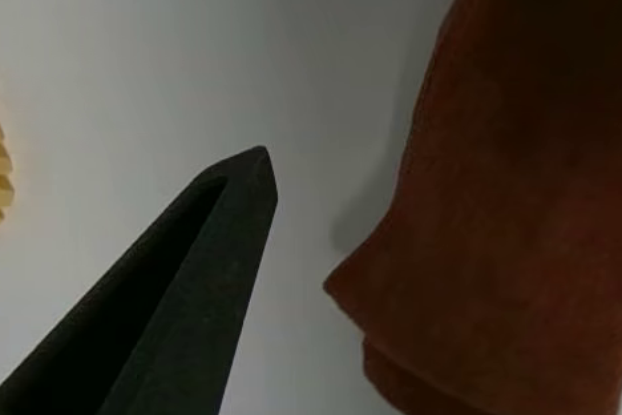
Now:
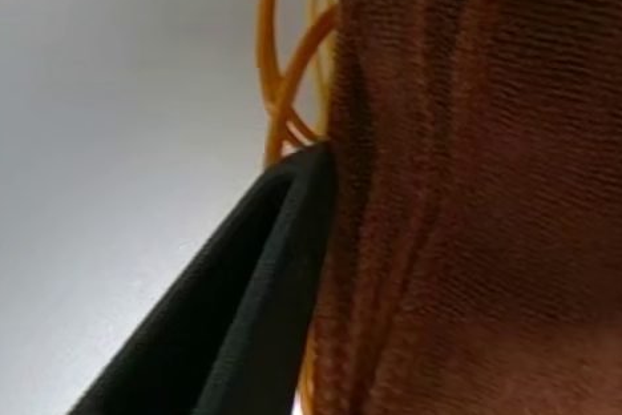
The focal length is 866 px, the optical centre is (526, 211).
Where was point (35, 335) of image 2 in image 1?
out of view
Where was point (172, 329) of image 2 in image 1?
on the gripper
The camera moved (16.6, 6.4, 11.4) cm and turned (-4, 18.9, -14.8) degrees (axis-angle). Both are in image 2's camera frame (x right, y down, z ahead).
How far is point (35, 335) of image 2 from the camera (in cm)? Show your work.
In image 1: out of view, so can't triangulate
Estimated depth: about 20.1 cm
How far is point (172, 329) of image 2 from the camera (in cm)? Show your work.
In image 1: it moves with the camera, so can't triangulate
Estimated depth: about 8.9 cm
